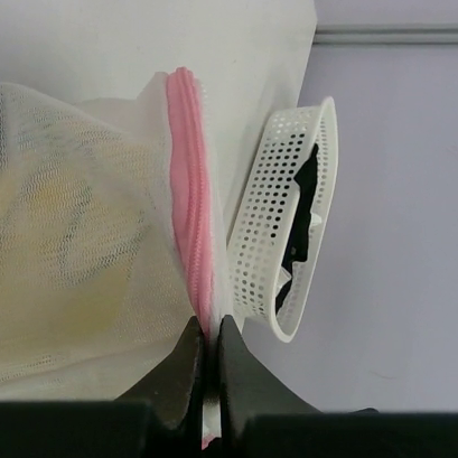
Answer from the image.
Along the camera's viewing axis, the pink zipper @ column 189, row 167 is 13.5 centimetres out.
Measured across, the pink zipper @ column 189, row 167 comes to 1.2 centimetres.
